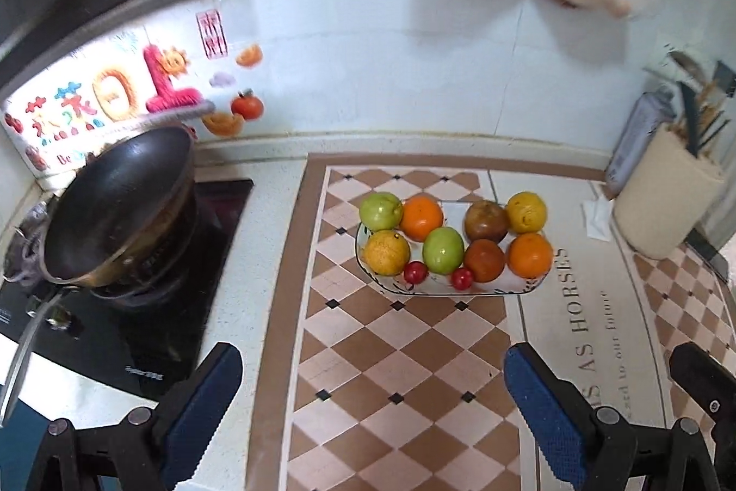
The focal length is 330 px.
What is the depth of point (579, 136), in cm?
53.7
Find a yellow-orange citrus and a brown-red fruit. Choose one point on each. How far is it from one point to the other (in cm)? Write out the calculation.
Yellow-orange citrus: at (385, 252), depth ≈ 40.2 cm
Brown-red fruit: at (484, 261), depth ≈ 39.2 cm
Difference in the image plane ≈ 12.2 cm
Depth difference = 40.2 - 39.2 = 1.0 cm
Straight-line distance = √(difference in the image plane² + depth difference²) = √(12.2² + 1.0²) = 12.2 cm
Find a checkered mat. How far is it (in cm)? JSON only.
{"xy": [402, 397], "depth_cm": 35.3}
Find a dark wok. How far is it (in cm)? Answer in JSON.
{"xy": [119, 212], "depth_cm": 45.2}
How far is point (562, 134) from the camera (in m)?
0.539
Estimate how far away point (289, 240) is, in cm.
48.8
